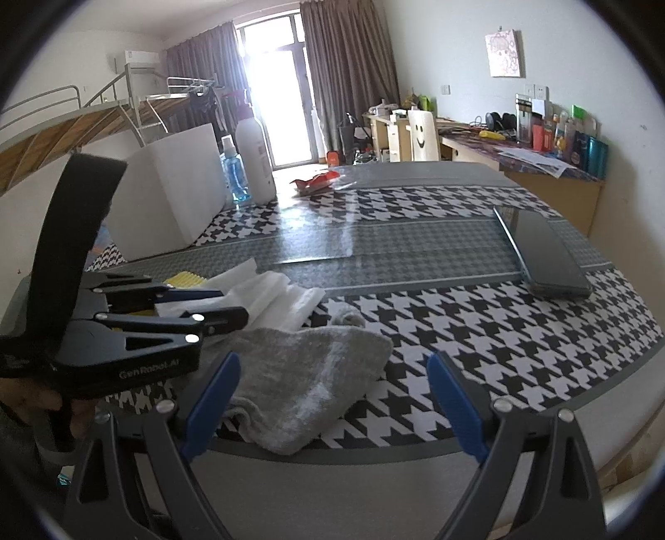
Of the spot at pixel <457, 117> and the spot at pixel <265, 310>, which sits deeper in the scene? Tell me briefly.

The spot at pixel <457, 117>, I'd say.

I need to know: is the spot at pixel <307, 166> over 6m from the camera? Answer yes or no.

no

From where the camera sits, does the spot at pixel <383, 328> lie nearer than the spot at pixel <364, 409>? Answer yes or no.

no

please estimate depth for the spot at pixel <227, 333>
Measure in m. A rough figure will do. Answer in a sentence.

I'd estimate 0.15m.

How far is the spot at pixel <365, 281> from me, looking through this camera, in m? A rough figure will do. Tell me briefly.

0.21m from the camera.

